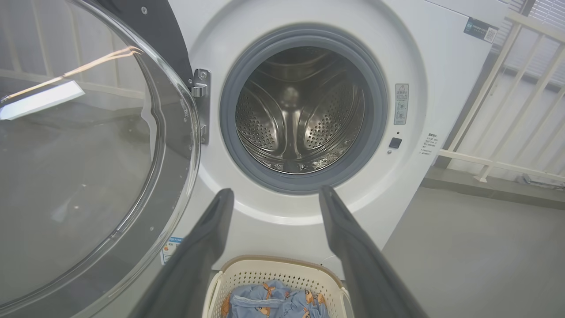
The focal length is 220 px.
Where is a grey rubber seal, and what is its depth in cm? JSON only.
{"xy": [322, 36], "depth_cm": 34.8}
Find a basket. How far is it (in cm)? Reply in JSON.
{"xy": [250, 270], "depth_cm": 51.2}
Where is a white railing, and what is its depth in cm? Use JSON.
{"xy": [522, 164], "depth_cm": 126.5}
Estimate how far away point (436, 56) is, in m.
0.355
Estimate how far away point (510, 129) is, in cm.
116.5
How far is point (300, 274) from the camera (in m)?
0.523
